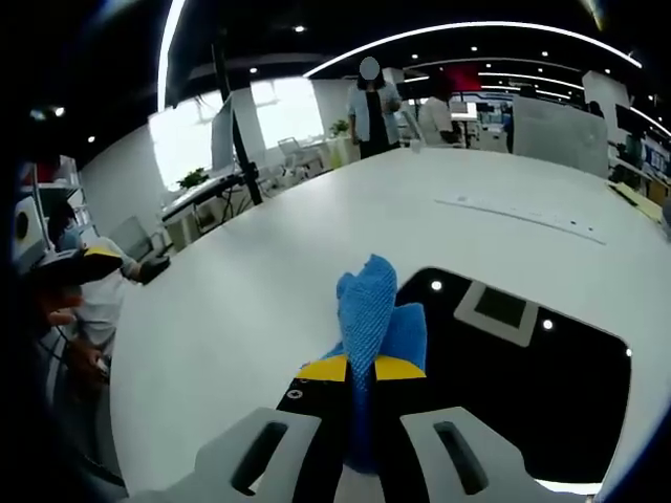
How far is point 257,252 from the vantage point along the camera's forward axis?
32.1cm

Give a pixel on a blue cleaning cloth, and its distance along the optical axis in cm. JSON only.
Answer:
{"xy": [372, 299], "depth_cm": 11.8}

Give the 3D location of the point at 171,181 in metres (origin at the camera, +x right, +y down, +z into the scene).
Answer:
(-3.105, -1.321, 2.794)

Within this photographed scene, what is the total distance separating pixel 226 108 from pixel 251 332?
2.149 feet

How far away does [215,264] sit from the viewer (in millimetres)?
321

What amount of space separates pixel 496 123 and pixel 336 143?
4462 mm

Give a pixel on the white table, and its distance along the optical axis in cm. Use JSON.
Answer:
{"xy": [262, 272], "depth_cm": 26.5}

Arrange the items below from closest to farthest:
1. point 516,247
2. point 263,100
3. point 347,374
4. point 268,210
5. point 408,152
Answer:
point 347,374
point 516,247
point 268,210
point 408,152
point 263,100

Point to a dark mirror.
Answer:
(524, 367)

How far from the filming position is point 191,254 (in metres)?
0.399

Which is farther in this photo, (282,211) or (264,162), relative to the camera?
(264,162)

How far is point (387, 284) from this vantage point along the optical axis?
0.126 meters

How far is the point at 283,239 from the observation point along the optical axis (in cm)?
33.7

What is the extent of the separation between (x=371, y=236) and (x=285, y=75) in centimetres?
548.0

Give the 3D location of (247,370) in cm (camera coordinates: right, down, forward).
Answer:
(-8.1, 9.1, 14.8)

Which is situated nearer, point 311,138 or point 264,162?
point 264,162

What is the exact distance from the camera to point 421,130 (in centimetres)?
152.0

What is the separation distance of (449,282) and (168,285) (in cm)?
43.7

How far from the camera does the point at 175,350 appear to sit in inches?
6.77

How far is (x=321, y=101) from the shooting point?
431.6 centimetres
